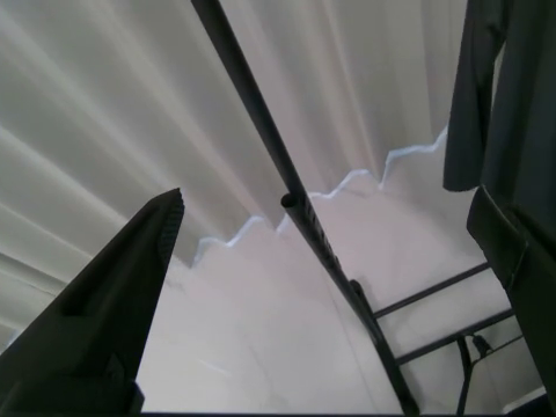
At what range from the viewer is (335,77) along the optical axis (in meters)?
1.05

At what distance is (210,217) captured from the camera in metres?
1.32

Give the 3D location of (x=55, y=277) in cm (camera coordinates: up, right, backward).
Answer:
(-22.7, -73.0, -126.6)

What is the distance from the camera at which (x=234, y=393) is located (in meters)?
1.11

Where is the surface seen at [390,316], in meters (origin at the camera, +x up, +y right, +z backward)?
(-0.313, 0.326, -1.068)

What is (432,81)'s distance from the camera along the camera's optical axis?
44.57 inches

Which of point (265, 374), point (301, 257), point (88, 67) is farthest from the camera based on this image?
point (301, 257)

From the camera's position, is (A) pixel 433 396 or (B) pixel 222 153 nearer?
(A) pixel 433 396

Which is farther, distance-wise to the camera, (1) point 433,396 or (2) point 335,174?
(2) point 335,174

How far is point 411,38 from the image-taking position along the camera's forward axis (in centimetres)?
100.3

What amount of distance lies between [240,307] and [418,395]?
1.959 feet

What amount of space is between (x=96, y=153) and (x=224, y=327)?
0.65m

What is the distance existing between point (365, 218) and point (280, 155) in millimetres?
941

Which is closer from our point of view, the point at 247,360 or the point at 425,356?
the point at 425,356

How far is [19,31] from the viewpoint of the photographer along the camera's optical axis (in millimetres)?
761

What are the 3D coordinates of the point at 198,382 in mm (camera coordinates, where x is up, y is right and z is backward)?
(-536, -241, -1163)

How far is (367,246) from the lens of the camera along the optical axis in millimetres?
1215

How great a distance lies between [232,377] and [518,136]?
98.7 centimetres

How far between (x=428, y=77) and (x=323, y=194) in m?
0.52

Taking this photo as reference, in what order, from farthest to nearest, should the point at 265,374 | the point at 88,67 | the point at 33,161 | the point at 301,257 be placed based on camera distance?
the point at 301,257
the point at 265,374
the point at 33,161
the point at 88,67

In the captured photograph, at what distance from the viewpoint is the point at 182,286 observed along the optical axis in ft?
4.54

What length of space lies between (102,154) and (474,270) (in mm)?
1072

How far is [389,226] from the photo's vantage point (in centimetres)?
122.6
